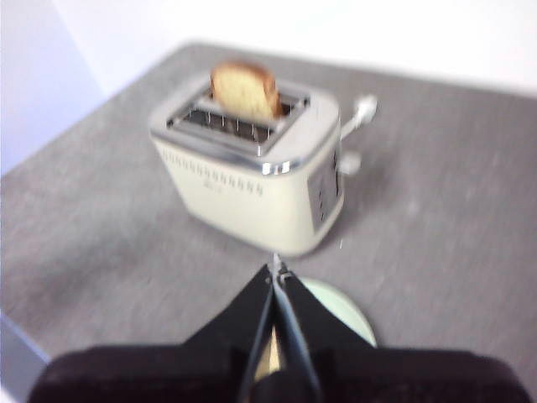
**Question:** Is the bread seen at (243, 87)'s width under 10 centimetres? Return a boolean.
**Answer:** True

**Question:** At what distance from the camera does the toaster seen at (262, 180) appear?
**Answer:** Around 43.2 centimetres.

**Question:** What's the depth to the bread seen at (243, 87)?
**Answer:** Around 49.3 centimetres.

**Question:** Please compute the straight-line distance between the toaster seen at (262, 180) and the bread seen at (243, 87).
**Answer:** Around 14.1 centimetres.

